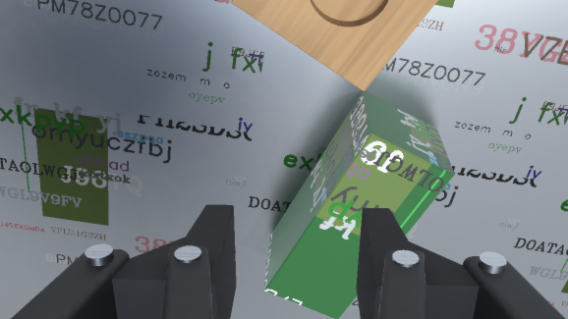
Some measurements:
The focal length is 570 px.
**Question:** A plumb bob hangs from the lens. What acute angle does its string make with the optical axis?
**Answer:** Approx. 31°

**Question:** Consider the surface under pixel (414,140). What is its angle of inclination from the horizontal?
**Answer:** Approx. 90°

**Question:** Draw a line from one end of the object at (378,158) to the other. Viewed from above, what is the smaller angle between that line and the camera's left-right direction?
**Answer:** Approx. 63°

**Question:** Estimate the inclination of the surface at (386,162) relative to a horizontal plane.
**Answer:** Approx. 0°

